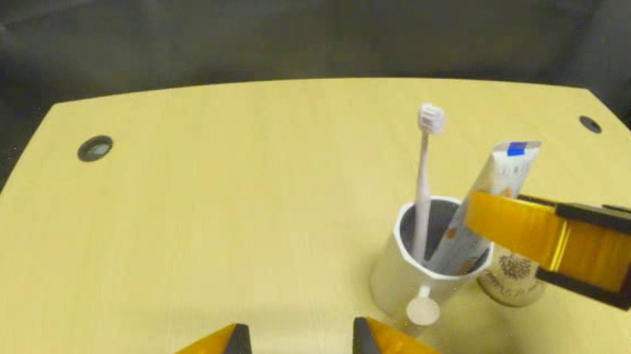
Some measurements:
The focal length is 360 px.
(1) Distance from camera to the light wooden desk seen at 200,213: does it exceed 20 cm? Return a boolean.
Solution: true
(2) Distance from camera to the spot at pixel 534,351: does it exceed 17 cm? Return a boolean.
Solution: true
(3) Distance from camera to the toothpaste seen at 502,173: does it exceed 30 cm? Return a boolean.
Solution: false
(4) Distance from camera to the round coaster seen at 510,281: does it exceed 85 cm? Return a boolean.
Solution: false
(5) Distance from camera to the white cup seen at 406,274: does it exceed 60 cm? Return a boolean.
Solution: false
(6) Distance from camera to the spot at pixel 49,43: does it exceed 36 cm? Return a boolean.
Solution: true
